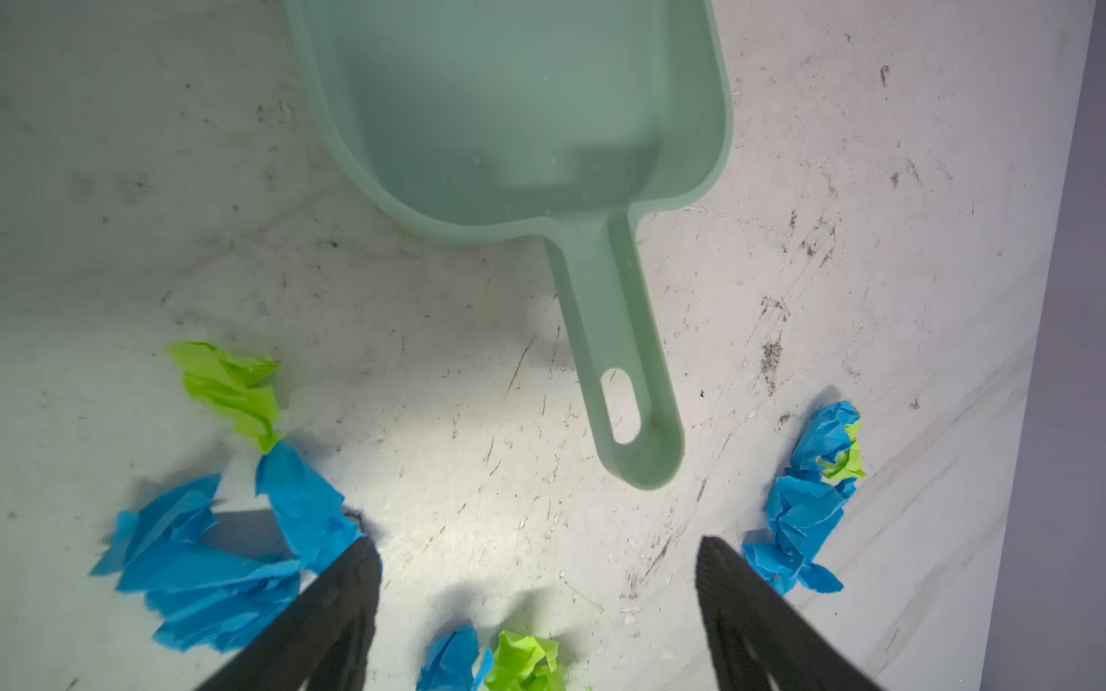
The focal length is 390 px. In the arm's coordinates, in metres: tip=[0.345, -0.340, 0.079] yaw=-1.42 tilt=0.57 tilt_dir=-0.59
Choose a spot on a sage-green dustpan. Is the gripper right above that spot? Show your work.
Sage-green dustpan: at (508, 118)
Spot straight below the gripper: (476, 476)
Gap right in the picture ≈ 0.012 m
Gap up in the picture ≈ 0.123 m
Picture right, in the arm's axes = (cos(yaw), sin(yaw)) = (cos(-1.42), sin(-1.42)) = (0.150, -0.989)
Picture up, in the arm's axes = (-sin(yaw), cos(yaw)) = (0.989, 0.150)
Move = gap right × picture right + gap up × picture up = 0.012 × (0.150, -0.989) + 0.123 × (0.989, 0.150) = (0.123, 0.007) m
Target = tip + move = (0.345, -0.340) + (0.123, 0.007) = (0.468, -0.333) m
Distance to move = √(0.123² + 0.007²) = 0.123 m
Lined up (within 0.02 m)? 0.123 ≥ 0.02, so no
